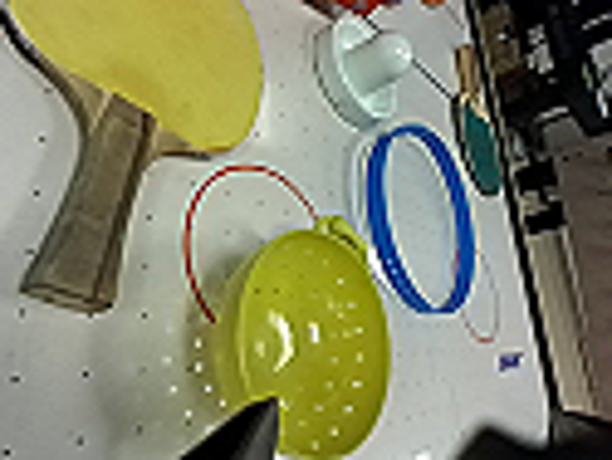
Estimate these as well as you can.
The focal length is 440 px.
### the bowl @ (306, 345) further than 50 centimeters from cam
no

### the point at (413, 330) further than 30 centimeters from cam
yes

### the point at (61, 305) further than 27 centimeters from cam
no

